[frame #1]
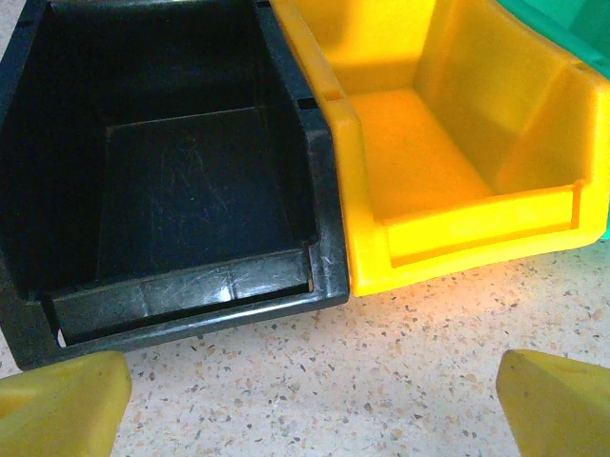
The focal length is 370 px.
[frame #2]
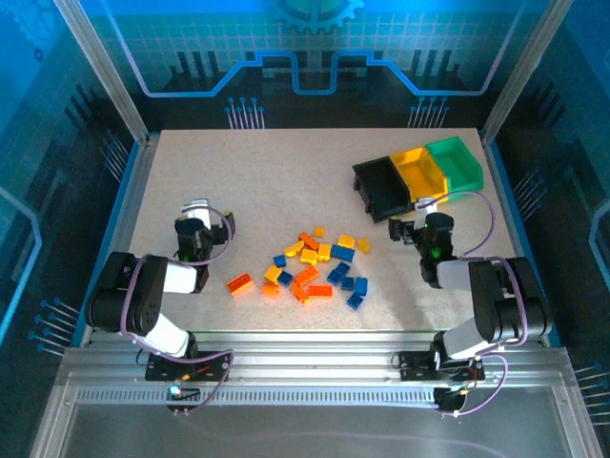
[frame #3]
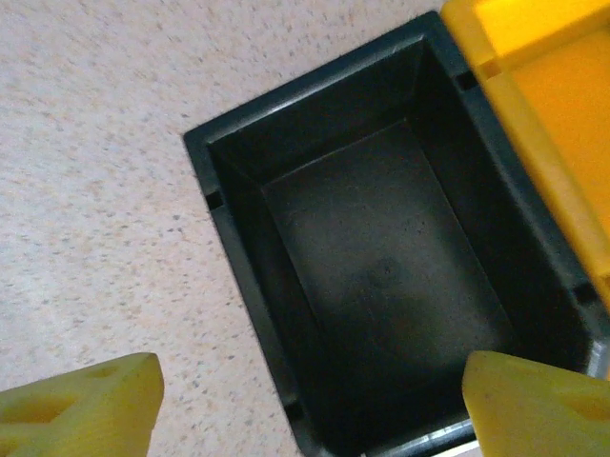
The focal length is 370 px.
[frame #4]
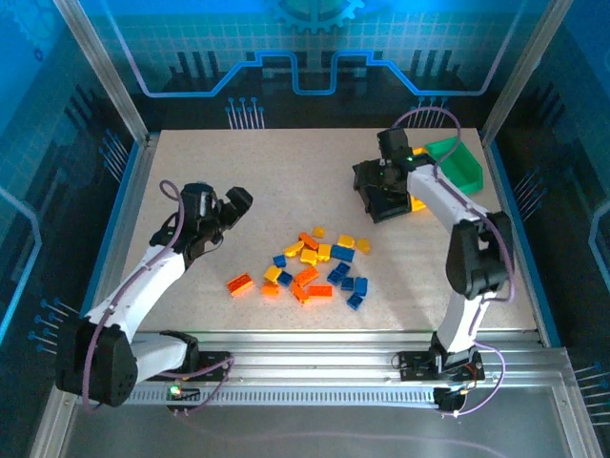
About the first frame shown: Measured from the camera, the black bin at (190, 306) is 136 mm away.
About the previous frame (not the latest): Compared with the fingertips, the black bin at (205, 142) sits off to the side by 45 mm to the left.
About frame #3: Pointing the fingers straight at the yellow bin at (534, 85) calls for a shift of 129 mm to the right and 54 mm up.
